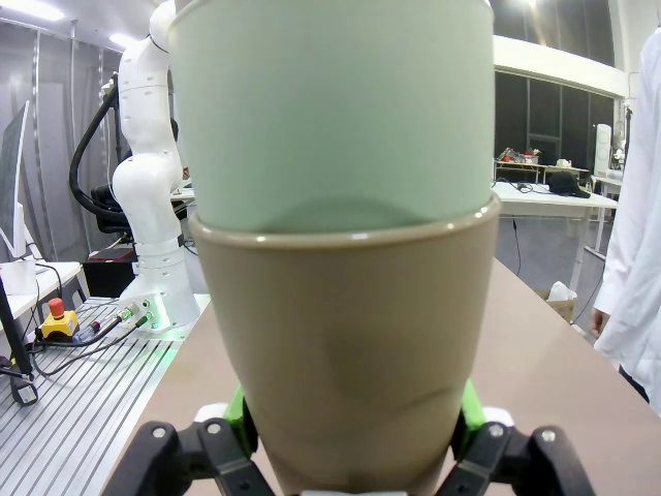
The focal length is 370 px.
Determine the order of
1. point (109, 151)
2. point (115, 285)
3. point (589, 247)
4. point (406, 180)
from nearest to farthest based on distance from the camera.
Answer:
1. point (406, 180)
2. point (115, 285)
3. point (589, 247)
4. point (109, 151)

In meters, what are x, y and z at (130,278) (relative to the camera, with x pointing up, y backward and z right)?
(-0.112, -2.156, -1.290)

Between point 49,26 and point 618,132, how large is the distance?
8.733 metres

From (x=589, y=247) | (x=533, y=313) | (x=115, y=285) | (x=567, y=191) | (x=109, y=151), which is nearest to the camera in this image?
(x=533, y=313)

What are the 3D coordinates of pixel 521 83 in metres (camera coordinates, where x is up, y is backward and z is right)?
(3.162, -5.443, 3.391)

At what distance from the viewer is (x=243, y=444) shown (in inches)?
3.84

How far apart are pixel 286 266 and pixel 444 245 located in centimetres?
2.8

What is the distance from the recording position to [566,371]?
1.324 feet

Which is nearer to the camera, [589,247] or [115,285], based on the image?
[115,285]

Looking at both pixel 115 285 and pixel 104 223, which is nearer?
pixel 115 285

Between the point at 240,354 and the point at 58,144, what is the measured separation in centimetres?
449.9

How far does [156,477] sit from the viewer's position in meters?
0.073

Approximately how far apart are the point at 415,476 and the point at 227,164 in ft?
0.312

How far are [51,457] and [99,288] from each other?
2.106 m

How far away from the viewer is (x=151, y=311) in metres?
0.767

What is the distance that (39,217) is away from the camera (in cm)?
297.9

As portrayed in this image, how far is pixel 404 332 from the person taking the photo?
2.66 inches

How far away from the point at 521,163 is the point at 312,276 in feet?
23.584

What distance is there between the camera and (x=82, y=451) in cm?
43.7

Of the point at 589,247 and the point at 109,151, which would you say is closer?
the point at 589,247

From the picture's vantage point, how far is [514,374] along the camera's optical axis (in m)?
0.414

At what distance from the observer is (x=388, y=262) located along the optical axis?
6.1 cm

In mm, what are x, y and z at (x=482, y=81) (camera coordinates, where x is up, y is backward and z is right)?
(33, -59, 28)
